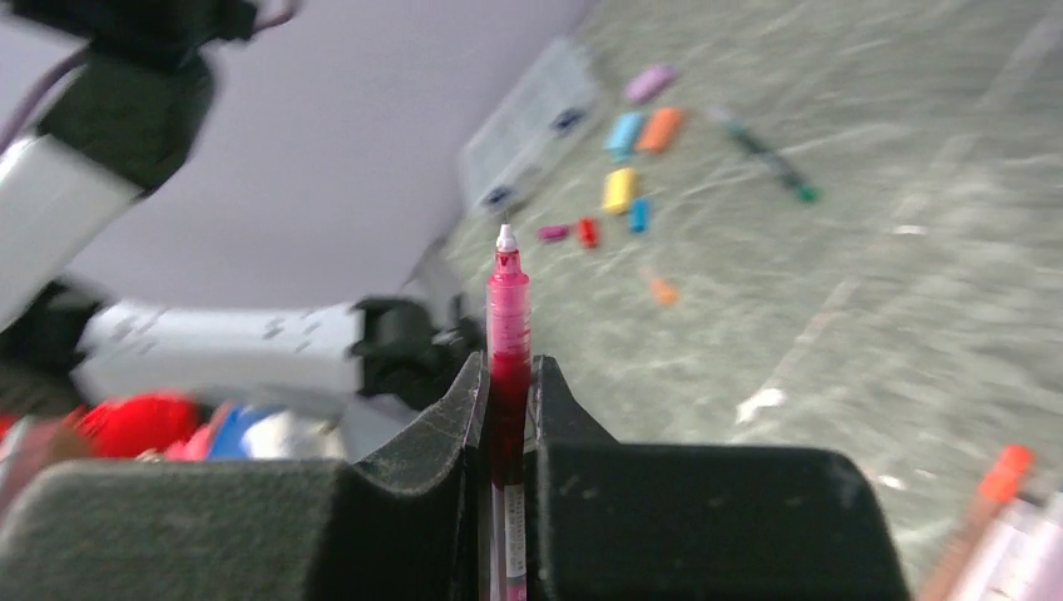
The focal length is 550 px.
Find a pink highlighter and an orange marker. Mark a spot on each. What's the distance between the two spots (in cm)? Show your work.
Pink highlighter: at (654, 80), depth ≈ 51.8 cm
Orange marker: at (662, 128), depth ≈ 48.2 cm
Gap across the image ≈ 5.7 cm
Depth gap = 51.8 - 48.2 = 3.6 cm
Distance = sqrt(gap across the image^2 + depth gap^2) = sqrt(5.7^2 + 3.6^2) = 6.7 cm
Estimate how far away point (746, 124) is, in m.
0.43
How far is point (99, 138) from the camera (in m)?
0.27
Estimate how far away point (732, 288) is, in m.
0.39
